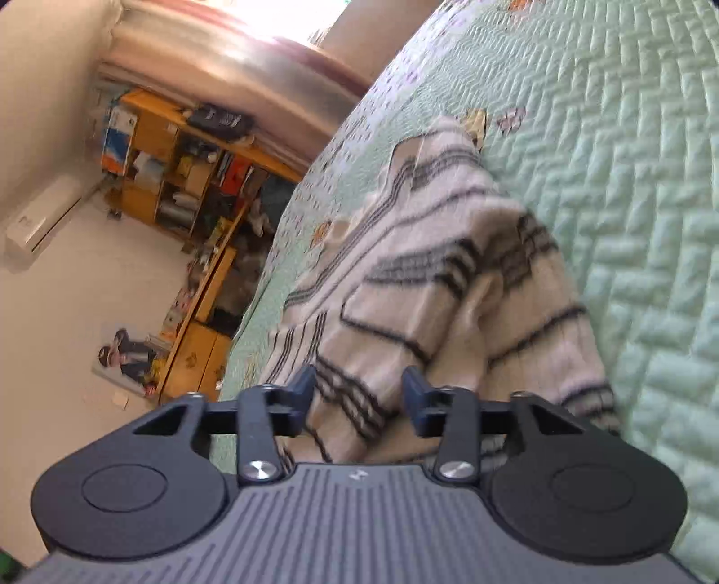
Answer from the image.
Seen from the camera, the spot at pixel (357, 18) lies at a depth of 1594 mm.
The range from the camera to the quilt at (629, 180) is 112 mm.
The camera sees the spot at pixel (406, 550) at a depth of 38 mm.
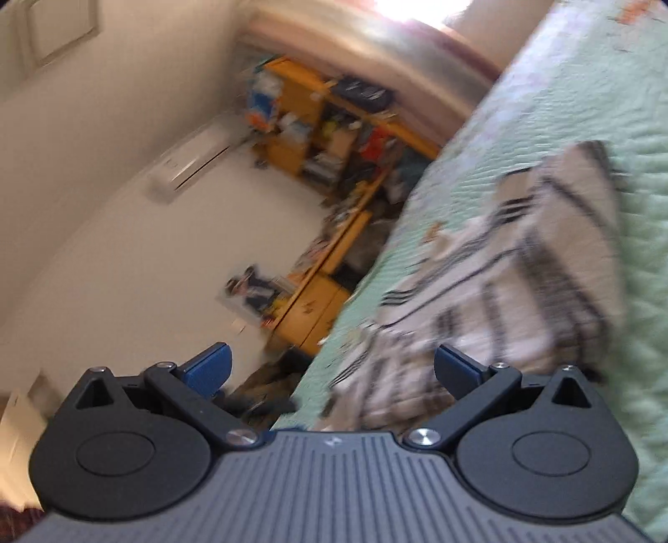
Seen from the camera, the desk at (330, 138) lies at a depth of 2282 mm.
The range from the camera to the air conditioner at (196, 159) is 2355 mm.
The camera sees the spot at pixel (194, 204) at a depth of 2336 mm.
